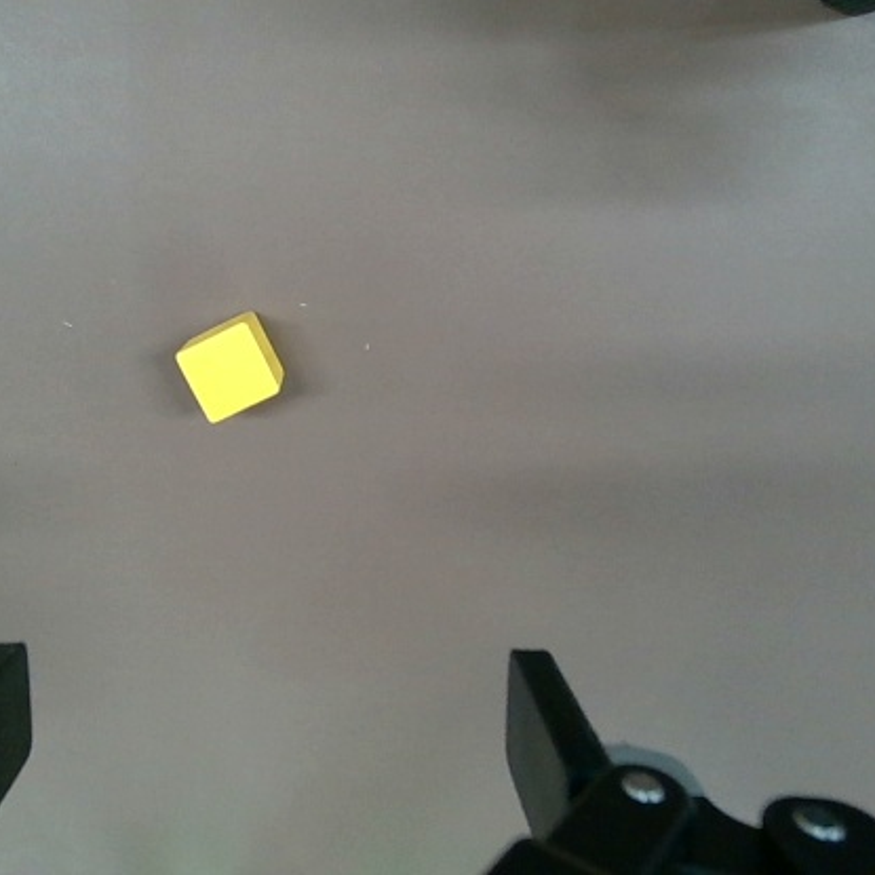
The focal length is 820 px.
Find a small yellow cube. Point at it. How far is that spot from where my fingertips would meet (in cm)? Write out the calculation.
Where the fingertips would meet: at (276, 669), depth ≈ 16.4 cm
Small yellow cube: at (230, 370), depth ≈ 49.6 cm
Forward = object depth − fingertip depth = 49.6 − 16.4 = 33.2 cm
Right of the fingertips ≈ -4.9 cm
Down from the fingertips ≈ -6.1 cm
Straight-line distance = √(forward² + right² + down²) = √(33.2² + (-4.9)² + (-6.1)²) = 34.1 cm
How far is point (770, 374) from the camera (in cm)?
54.8
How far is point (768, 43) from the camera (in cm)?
50.2
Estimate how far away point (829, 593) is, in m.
0.58
